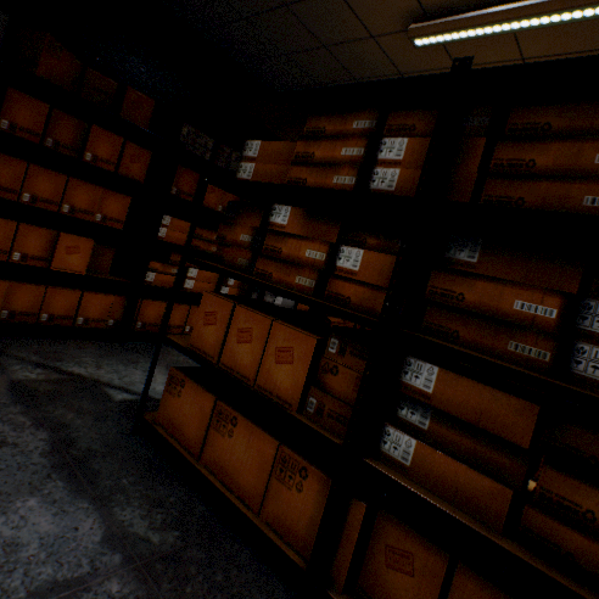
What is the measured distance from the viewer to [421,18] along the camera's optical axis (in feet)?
8.35

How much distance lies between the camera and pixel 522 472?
39.6 inches

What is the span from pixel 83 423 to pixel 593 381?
217 cm

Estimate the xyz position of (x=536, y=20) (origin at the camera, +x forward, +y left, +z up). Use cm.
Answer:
(211, -139, 164)

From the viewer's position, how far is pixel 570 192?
3.24 feet

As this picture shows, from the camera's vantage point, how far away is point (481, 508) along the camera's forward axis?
1041 millimetres

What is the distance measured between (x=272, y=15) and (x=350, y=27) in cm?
66

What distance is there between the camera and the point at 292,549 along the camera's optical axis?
1391 millimetres

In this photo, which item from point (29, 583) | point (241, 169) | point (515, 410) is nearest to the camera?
point (515, 410)

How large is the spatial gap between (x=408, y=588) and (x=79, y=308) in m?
3.01

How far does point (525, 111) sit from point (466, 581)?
134 centimetres

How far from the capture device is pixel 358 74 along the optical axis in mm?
3503

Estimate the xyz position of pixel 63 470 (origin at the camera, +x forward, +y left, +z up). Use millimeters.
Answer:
(1676, 944, -684)

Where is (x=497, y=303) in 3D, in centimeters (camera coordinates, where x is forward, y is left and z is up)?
(110, -58, -1)

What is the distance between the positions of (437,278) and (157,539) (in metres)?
1.32

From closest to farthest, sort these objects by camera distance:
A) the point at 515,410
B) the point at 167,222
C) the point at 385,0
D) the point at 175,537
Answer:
1. the point at 515,410
2. the point at 175,537
3. the point at 385,0
4. the point at 167,222

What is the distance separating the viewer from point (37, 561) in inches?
49.1

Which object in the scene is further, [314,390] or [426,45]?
[426,45]

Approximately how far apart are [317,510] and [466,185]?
1.17 m

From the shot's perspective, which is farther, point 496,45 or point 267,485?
point 496,45

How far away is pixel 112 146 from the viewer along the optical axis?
304 cm

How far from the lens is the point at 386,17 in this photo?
264 cm

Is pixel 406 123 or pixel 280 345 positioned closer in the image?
pixel 406 123
